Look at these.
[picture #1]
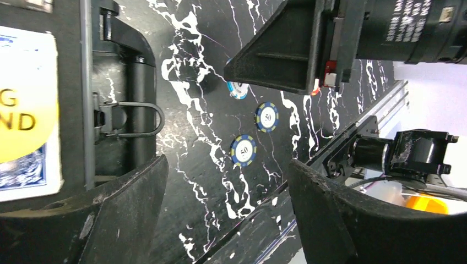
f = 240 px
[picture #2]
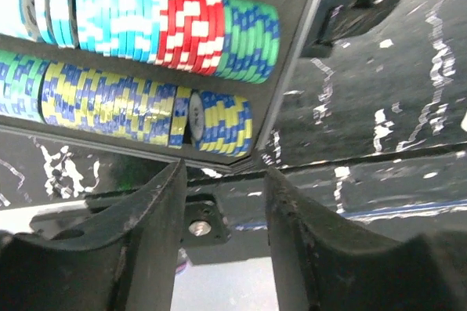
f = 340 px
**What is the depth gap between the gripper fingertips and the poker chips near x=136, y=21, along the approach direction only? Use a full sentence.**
Along where the gripper points, the separation between its tips and the poker chips near x=136, y=21 is 4.5 centimeters.

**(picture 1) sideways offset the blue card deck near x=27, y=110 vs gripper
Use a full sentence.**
The lateral shift required before the jaws line up with the blue card deck near x=27, y=110 is 9.5 centimeters to the left.

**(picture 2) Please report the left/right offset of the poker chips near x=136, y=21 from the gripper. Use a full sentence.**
Laterally, the poker chips near x=136, y=21 lie away from the gripper tips by 3.7 centimeters to the left.

